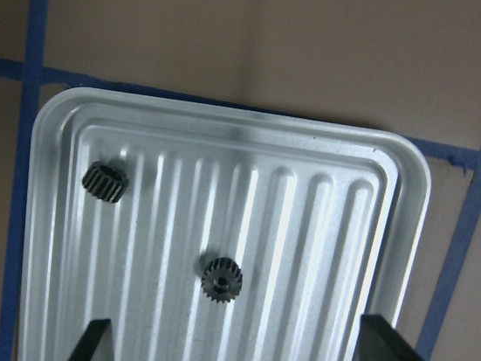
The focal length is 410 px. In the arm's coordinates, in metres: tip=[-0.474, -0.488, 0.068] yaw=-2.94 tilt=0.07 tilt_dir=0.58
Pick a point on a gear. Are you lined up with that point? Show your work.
Gear: at (223, 280)
Going straight down, the gripper lands at: (233, 275)
Error right in the picture ≈ -0.005 m
Error up in the picture ≈ -0.005 m
Picture right, in the arm's axes = (cos(yaw), sin(yaw)) = (cos(-2.94), sin(-2.94)) = (-0.980, -0.200)
Picture up, in the arm's axes = (-sin(yaw), cos(yaw)) = (0.200, -0.980)
Move = error right × picture right + error up × picture up = -0.005 × (-0.980, -0.200) + (-0.005) × (0.200, -0.980) = (0.004, 0.006) m
New position = tip + move = (-0.474, -0.488) + (0.004, 0.006) = (-0.470, -0.482) m
Length of the move = √(0.004² + 0.006²) = 0.007 m
Lined up (within 0.02 m)? 0.007 < 0.02, so yes
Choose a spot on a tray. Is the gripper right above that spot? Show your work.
Tray: at (408, 197)
Going straight down, the gripper lands at: (233, 275)
Error right in the picture ≈ 0.090 m
Error up in the picture ≈ 0.039 m
Picture right, in the arm's axes = (cos(yaw), sin(yaw)) = (cos(-2.94), sin(-2.94)) = (-0.980, -0.200)
Picture up, in the arm's axes = (-sin(yaw), cos(yaw)) = (0.200, -0.980)
Move = error right × picture right + error up × picture up = 0.090 × (-0.980, -0.200) + 0.039 × (0.200, -0.980) = (-0.080, -0.056) m
New position = tip + move = (-0.474, -0.488) + (-0.080, -0.056) = (-0.554, -0.544) m
Length of the move = √((-0.080)² + (-0.056)²) = 0.098 m
Lined up (within 0.02 m)? 0.098 ≥ 0.02, so no
